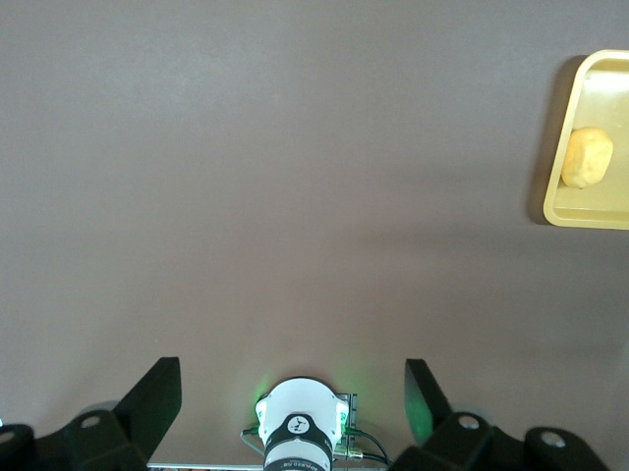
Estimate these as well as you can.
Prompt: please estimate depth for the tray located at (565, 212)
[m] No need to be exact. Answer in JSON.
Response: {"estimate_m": 0.63}

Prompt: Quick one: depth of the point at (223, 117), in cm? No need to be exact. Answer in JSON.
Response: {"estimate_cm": 61}

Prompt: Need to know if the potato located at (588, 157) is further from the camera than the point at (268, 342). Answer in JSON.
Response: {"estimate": false}

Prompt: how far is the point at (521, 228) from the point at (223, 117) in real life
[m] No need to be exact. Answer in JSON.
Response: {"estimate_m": 0.53}

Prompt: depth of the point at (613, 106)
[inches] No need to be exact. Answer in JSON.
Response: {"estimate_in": 23}

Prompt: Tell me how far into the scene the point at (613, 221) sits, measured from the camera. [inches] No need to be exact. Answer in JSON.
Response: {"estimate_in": 25}

